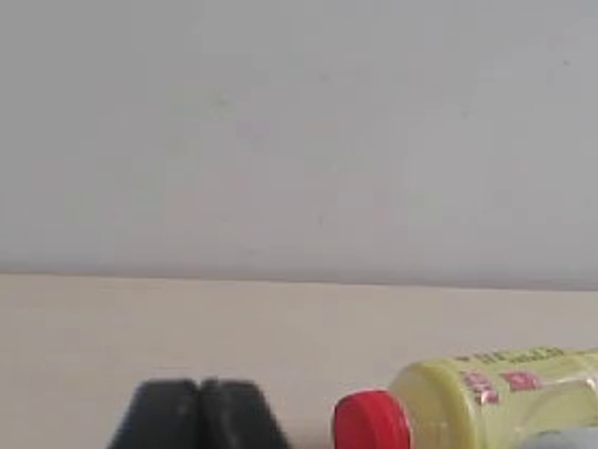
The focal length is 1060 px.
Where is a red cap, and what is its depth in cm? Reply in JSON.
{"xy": [370, 434], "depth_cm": 49.1}
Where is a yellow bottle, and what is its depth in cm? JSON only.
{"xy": [447, 419], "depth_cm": 48.9}
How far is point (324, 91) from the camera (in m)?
0.704
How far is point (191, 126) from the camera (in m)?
0.698
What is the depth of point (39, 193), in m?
0.698
